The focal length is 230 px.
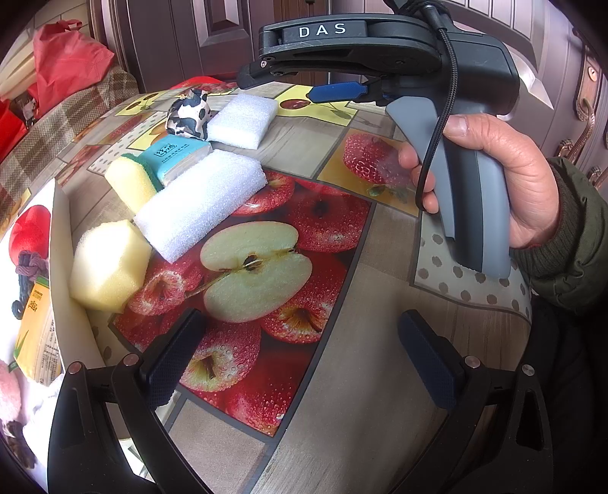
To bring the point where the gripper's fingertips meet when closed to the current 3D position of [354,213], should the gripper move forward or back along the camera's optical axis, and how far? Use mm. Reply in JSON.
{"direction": "forward", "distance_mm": 22}

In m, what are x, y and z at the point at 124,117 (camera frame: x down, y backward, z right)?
(-0.272, -0.322, -0.361)

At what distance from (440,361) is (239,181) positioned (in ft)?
0.481

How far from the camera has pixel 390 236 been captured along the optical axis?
0.142 m

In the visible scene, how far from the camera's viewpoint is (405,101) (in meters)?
0.102

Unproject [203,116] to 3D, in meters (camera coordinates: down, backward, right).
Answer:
(-0.131, -0.190, -0.096)

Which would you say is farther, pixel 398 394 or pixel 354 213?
pixel 354 213

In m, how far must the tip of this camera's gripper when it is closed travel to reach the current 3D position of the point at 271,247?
0.040

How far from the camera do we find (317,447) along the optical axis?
77 mm

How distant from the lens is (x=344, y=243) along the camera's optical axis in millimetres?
139

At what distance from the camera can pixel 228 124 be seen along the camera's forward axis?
185mm

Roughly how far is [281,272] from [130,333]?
9.9cm

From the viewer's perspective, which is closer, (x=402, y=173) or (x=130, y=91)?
(x=402, y=173)

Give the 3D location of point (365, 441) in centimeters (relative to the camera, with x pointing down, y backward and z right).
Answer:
(8.7, -7.7, 3.0)

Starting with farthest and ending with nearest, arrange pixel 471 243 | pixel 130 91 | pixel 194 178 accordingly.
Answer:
1. pixel 130 91
2. pixel 194 178
3. pixel 471 243

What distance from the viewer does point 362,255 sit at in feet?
0.439

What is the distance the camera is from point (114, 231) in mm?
107

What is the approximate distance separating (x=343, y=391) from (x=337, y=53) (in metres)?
0.155

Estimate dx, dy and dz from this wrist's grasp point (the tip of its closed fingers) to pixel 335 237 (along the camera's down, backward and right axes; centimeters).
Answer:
(-4.2, -1.1, 2.1)

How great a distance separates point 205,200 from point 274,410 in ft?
0.406

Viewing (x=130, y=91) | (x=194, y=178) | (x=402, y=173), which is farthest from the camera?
(x=130, y=91)

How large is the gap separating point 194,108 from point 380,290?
222 millimetres

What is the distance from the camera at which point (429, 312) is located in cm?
11.2

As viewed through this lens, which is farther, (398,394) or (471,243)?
(471,243)

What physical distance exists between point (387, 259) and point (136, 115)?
48.2 centimetres

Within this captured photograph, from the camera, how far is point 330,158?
0.619 feet

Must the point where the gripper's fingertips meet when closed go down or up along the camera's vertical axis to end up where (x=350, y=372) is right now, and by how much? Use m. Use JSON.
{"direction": "down", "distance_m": 0.023}
